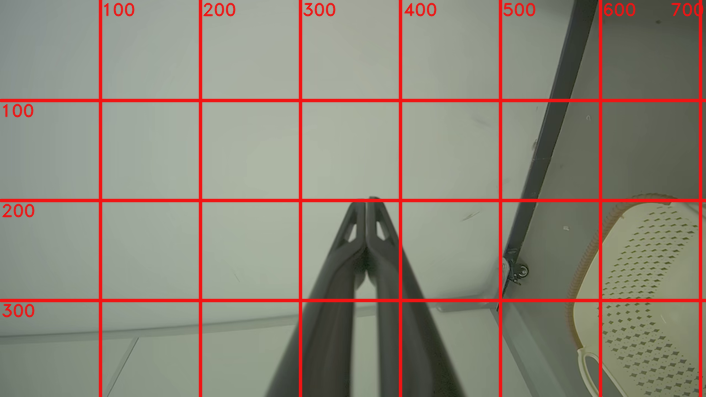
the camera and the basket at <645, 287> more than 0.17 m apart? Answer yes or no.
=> yes
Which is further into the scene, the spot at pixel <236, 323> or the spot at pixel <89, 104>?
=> the spot at pixel <236, 323>
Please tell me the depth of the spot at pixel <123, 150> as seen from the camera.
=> roughly 0.551 m
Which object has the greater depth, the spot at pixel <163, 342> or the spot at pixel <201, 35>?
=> the spot at pixel <163, 342>
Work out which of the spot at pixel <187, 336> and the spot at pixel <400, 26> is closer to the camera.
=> the spot at pixel <400, 26>
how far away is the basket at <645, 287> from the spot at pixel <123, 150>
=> roughly 0.976 m
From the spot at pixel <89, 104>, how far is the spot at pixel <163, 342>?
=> roughly 0.733 m
